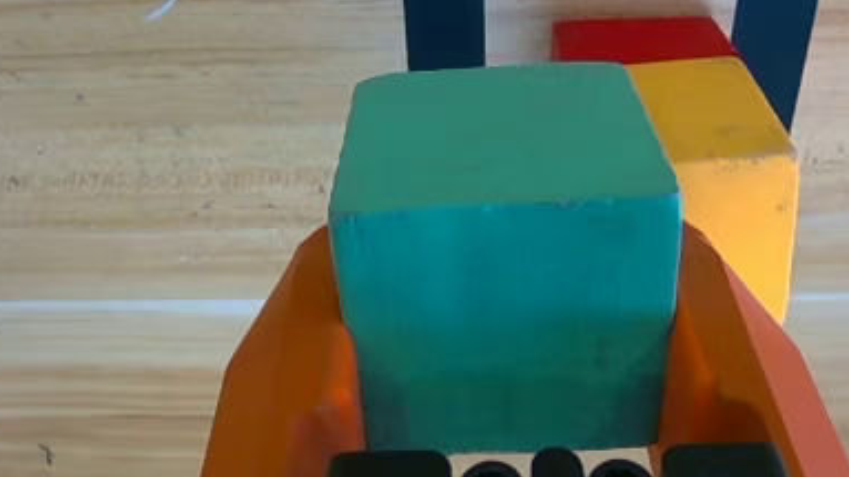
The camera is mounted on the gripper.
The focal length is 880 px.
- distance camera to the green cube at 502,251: 0.107 m
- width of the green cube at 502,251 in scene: 0.042 m
